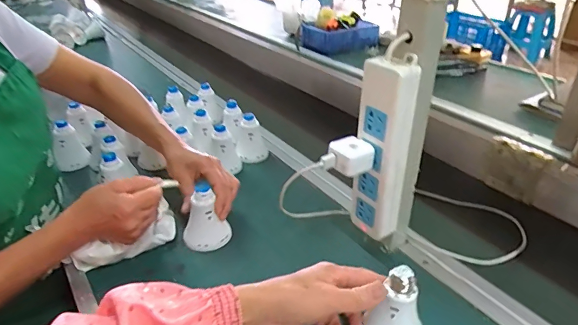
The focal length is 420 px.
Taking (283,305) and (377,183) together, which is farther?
(377,183)

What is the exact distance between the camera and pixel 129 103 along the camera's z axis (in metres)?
0.839

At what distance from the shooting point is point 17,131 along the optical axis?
20.78 inches

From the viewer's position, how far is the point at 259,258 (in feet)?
1.974

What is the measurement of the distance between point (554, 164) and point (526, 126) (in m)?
0.455

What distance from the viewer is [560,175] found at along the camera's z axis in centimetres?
62.6

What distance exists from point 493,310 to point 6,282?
0.561 meters

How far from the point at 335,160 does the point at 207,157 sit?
20.1cm

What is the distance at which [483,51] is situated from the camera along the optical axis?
123.1 cm

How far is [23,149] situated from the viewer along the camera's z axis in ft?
1.753

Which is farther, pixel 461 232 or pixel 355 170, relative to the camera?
pixel 461 232

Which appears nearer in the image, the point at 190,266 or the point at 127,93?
the point at 190,266

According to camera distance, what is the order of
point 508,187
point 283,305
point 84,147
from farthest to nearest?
1. point 84,147
2. point 508,187
3. point 283,305

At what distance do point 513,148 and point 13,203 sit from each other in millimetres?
707

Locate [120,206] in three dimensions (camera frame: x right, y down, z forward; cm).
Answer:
(-19.8, 5.1, 49.8)

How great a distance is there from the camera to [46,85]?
2.285ft

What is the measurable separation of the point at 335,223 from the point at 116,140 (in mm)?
392

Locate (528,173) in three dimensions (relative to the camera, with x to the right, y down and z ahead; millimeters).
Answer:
(375, 17, 661)

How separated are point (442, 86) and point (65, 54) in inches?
37.45

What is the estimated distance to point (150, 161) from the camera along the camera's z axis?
811 millimetres

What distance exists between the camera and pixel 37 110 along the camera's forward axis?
555 mm

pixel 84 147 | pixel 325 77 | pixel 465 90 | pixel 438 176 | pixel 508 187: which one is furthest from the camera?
pixel 325 77

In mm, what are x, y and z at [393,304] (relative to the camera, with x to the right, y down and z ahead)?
(107, 144, 430)
